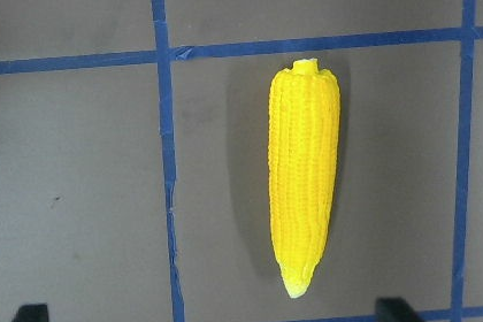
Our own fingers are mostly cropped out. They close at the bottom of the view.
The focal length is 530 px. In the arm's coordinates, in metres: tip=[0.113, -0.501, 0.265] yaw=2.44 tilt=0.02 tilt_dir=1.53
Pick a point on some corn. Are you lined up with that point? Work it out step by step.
Corn: pixel (306, 93)
Spot straight below the gripper: (181, 151)
Gap right in the picture ≈ 0.088 m
Gap up in the picture ≈ 0.048 m
Picture right, in the arm's axes = (cos(yaw), sin(yaw)) = (cos(2.44), sin(2.44)) = (-0.764, 0.645)
Picture up, in the arm's axes = (-sin(yaw), cos(yaw)) = (-0.645, -0.764)
Move = gap right * picture right + gap up * picture up = 0.088 * (-0.764, 0.645) + 0.048 * (-0.645, -0.764) = (-0.098, 0.020) m
New position = tip + move = (0.113, -0.501) + (-0.098, 0.020) = (0.015, -0.481) m
Length of the move = sqrt((-0.098)^2 + 0.020^2) = 0.100 m
Lined up (within 0.02 m)? 0.100 >= 0.02, so no
